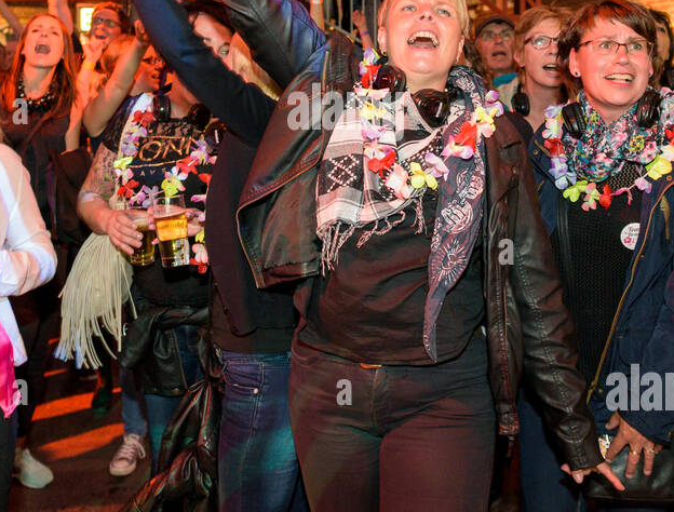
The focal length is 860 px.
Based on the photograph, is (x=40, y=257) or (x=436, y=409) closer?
(x=436, y=409)

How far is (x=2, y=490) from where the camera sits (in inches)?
95.3

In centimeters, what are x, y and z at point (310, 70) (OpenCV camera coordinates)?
(-7, -46, 211)

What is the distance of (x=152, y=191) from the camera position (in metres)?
3.12

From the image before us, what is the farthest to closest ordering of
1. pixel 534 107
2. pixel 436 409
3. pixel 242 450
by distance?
pixel 534 107, pixel 242 450, pixel 436 409

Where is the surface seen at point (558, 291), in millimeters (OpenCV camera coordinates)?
(544, 83, 2116)

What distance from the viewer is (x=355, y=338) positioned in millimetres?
2030

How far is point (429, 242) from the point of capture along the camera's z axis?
2.04 metres

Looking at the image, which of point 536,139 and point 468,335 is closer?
point 468,335

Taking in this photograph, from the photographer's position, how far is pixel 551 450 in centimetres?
249

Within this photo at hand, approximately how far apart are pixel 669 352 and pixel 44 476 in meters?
3.03

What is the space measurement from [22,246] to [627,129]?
1.82 m

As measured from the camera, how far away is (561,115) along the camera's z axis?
2667 millimetres

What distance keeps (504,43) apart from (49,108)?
8.02 ft

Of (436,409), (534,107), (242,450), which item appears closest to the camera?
(436,409)

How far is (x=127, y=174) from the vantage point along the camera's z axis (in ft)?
10.4

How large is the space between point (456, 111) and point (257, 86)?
0.56 metres

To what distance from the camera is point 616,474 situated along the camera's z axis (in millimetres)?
2330

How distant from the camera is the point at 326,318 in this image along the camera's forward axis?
209cm

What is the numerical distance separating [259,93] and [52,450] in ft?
9.92

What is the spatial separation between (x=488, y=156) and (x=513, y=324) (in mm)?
411

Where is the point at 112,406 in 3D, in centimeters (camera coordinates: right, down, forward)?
(-135, 89, 530)
